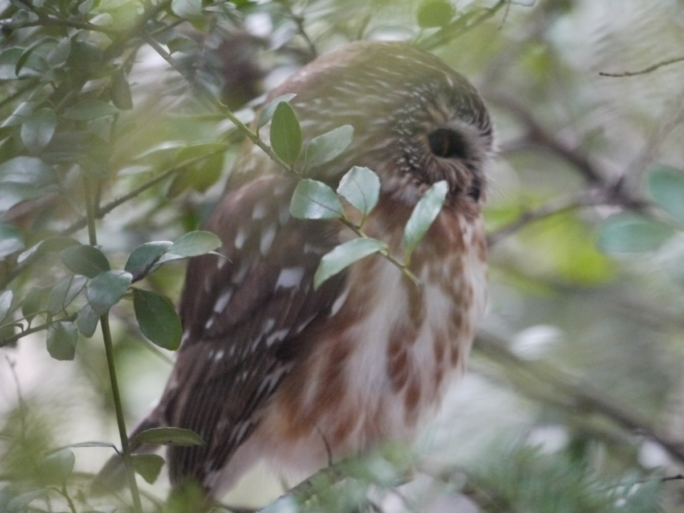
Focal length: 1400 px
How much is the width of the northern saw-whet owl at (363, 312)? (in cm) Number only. 10.6
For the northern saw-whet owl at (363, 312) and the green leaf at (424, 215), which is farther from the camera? northern saw-whet owl
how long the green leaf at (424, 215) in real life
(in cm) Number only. 2.2
